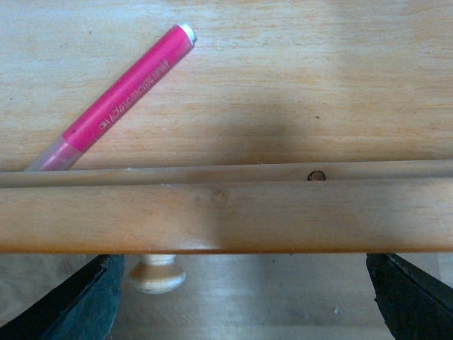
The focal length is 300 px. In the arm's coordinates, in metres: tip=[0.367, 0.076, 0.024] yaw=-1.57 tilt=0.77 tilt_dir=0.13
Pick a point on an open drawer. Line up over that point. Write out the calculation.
Open drawer: at (214, 215)
Where the gripper would land: (238, 248)
Error right in the picture ≈ -0.004 m
Error up in the picture ≈ 0.006 m
Picture right, in the arm's axes = (cos(yaw), sin(yaw)) = (cos(-1.57), sin(-1.57)) = (0.001, -1.000)
Picture up, in the arm's axes = (-sin(yaw), cos(yaw)) = (1.000, 0.001)
Move = error right * picture right + error up * picture up = -0.004 * (0.001, -1.000) + 0.006 * (1.000, 0.001) = (0.006, 0.004) m
Goal = tip + move = (0.367, 0.076) + (0.006, 0.004) = (0.373, 0.080) m
Distance to move = sqrt(0.006^2 + 0.004^2) = 0.007 m
Lined up before moving (within 0.02 m)? 0.007 < 0.02, so yes
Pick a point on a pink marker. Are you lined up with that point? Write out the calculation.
Pink marker: at (118, 95)
Where the gripper would land: (238, 248)
Error right in the picture ≈ -0.061 m
Error up in the picture ≈ 0.074 m
Picture right, in the arm's axes = (cos(yaw), sin(yaw)) = (cos(-1.57), sin(-1.57)) = (0.001, -1.000)
Picture up, in the arm's axes = (-sin(yaw), cos(yaw)) = (1.000, 0.001)
Move = error right * picture right + error up * picture up = -0.061 * (0.001, -1.000) + 0.074 * (1.000, 0.001) = (0.074, 0.061) m
Goal = tip + move = (0.367, 0.076) + (0.074, 0.061) = (0.441, 0.137) m
Distance to move = sqrt(0.074^2 + 0.061^2) = 0.096 m
Lined up (within 0.02 m)? 0.096 >= 0.02, so no
